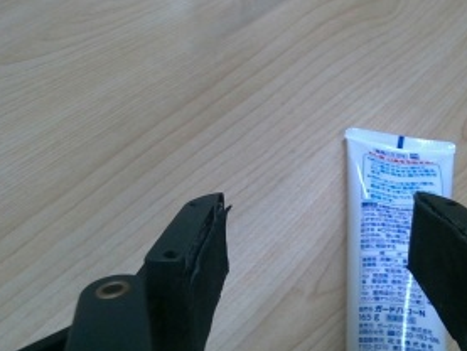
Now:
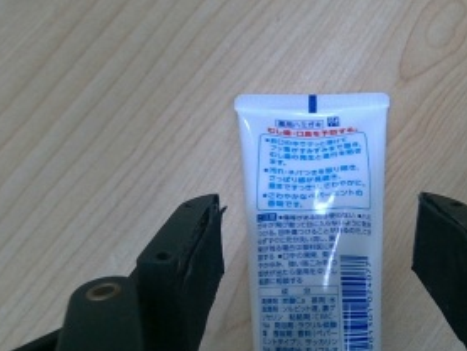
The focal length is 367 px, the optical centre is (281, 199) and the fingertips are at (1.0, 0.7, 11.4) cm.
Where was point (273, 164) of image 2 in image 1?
[374, 173]
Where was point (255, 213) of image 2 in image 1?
[360, 201]
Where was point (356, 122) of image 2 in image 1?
[431, 158]
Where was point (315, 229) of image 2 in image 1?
[404, 216]
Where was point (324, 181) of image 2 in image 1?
[410, 189]
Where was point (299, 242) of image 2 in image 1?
[393, 222]
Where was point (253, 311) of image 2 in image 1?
[353, 267]
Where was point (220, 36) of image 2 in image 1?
[337, 90]
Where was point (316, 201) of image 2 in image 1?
[404, 200]
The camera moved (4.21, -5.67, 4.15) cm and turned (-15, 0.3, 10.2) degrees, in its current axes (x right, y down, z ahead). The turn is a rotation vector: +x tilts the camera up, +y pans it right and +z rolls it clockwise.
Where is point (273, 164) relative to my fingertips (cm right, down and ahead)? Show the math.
Same point in image 1: (374, 173)
Lens distortion: small
With the camera's turn undone = (374, 173) rotated by (15, -0.3, -10.2) degrees = (362, 55)
Disparity in y = 55 - 164 = -109 px
Pixels from centre = 55 - 199 = -144 px
Depth = (focal length × move down - pixels from centre × move ahead) / disparity = (367 × (-5.67) - (-144) × 4.15) / (-109) = (-2080.89 - (-597.6)) / (-109) = -1483.29 / (-109) = 13.6 cm
Right of the camera = (x - centre x) × depth / focal length = (273 - 281) × 13.6 / 367 = -0.3 cm
Down from the camera = (y - centre y) × depth / focal length = (164 - 199) × 13.6 / 367 = -1.3 cm
Offset = (right, down, depth) - fingertips = (-0.3, -1.3, 13.6) - (1.0, 0.7, 11.4) = (-1.3, -2.0, 2.2) cm
Would closing now pinch that exact spot? no
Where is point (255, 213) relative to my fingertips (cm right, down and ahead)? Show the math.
Same point in image 1: (360, 201)
Lens distortion: small
With the camera's turn undone = (360, 201) rotated by (15, -0.3, -10.2) degrees = (351, 89)
Disparity in y = 89 - 213 = -124 px
Pixels from centre = 89 - 199 = -110 px
Depth = (focal length × move down - pixels from centre × move ahead) / disparity = (367 × (-5.67) - (-110) × 4.15) / (-124) = (-2080.89 - (-456.5)) / (-124) = -1624.39 / (-124) = 13.1 cm
Right of the camera = (x - centre x) × depth / focal length = (255 - 281) × 13.1 / 367 = -0.9 cm
Down from the camera = (y - centre y) × depth / focal length = (213 - 199) × 13.1 / 367 = 0.5 cm
Offset = (right, down, depth) - fingertips = (-0.9, 0.5, 13.1) - (1.0, 0.7, 11.4) = (-1.9, -0.2, 1.7) cm
Would closing now pinch that exact spot? no
